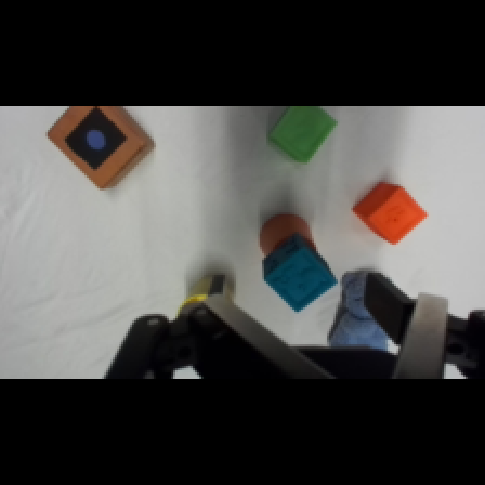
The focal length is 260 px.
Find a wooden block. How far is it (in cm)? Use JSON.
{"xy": [100, 143], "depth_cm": 31.8}
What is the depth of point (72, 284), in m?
0.414
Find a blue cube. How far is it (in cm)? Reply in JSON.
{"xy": [299, 273], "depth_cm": 26.3}
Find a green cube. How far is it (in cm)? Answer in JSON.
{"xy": [302, 133], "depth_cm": 29.8}
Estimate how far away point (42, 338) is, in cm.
44.1
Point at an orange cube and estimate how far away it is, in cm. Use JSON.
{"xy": [388, 213], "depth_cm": 31.9}
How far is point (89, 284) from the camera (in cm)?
41.4
